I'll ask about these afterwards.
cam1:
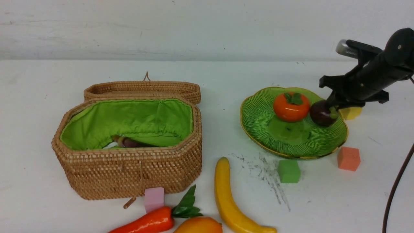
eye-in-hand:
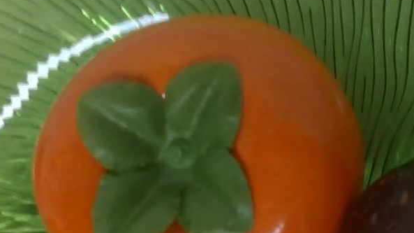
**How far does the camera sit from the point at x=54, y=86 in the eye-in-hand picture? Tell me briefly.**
Looks like 8.7 inches.

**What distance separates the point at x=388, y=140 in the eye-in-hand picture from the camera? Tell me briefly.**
The point at x=388, y=140 in the eye-in-hand picture sits about 7.3 inches away.

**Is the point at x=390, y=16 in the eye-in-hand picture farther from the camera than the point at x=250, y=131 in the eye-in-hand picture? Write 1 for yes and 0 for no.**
1

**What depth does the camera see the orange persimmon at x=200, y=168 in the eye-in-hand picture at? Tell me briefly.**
Roughly 5.5 inches.

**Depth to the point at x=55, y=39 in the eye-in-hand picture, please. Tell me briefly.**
I'd say 8.6 inches.

